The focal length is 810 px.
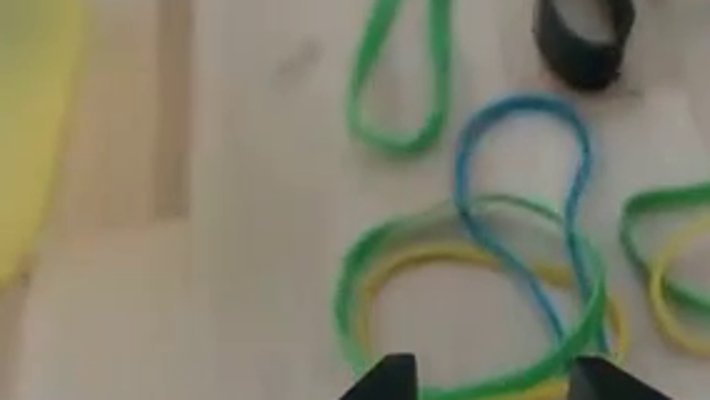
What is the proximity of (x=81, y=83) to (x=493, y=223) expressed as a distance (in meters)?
0.130

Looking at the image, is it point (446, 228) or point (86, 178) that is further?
point (86, 178)

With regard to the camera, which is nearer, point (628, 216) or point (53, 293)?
point (628, 216)

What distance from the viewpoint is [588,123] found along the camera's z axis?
201 millimetres

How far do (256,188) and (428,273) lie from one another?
5.3 cm

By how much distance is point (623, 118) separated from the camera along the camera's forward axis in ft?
0.655

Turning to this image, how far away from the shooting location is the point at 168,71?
24.0 centimetres

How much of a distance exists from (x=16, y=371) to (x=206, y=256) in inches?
2.11

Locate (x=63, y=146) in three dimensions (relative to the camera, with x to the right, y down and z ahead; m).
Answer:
(-0.081, -0.015, 0.235)

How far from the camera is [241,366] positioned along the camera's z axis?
0.623 feet

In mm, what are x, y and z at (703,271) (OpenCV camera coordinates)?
(78, 16, 175)

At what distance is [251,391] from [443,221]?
2.38 inches

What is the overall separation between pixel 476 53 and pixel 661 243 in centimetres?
7.3

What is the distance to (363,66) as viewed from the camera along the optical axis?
0.225 m

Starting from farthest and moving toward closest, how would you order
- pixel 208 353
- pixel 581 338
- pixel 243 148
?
pixel 243 148, pixel 208 353, pixel 581 338

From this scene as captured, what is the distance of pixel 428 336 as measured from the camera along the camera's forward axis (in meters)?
0.183

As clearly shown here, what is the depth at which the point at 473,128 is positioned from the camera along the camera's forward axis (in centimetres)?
20.6

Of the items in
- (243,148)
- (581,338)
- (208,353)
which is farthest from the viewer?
(243,148)

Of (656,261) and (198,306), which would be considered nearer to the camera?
(656,261)

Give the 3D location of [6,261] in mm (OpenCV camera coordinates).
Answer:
(-88, 16, 211)

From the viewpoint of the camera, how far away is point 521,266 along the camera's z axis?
0.186 metres

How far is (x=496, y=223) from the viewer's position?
0.633 ft

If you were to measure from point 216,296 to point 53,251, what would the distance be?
0.049 metres
